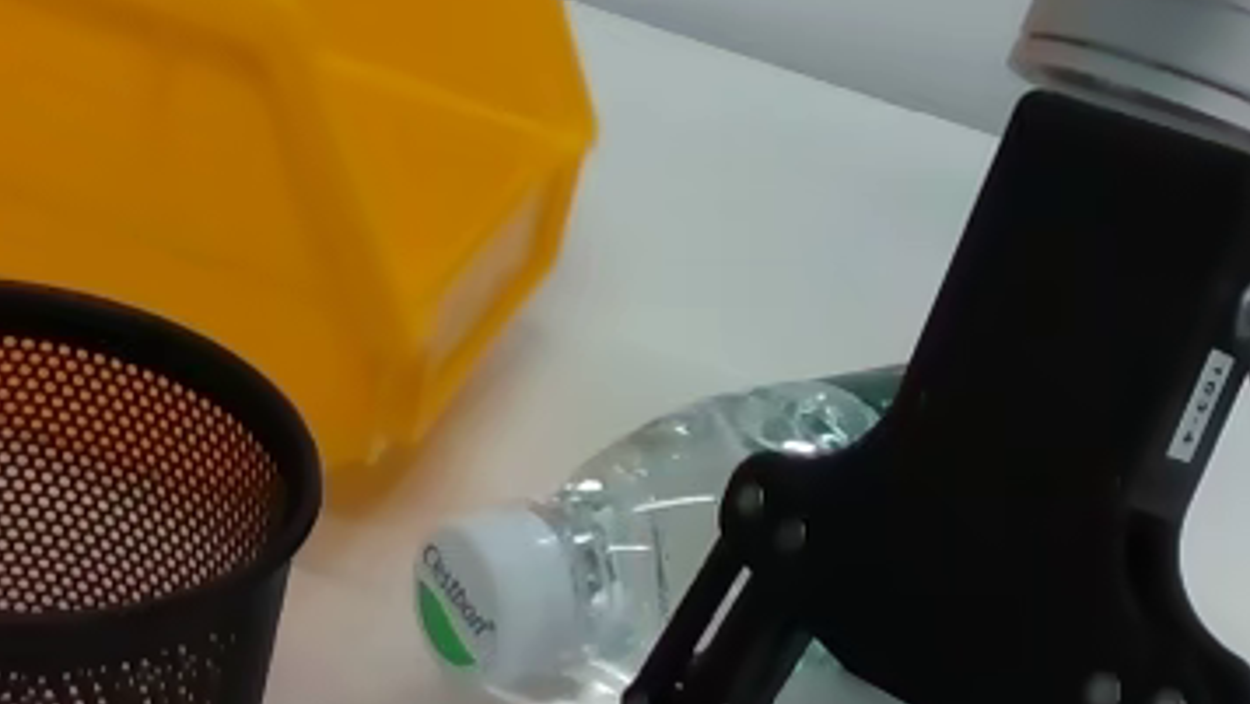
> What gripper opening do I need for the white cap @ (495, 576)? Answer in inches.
1.1 inches.
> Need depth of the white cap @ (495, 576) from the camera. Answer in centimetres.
38.1 centimetres.
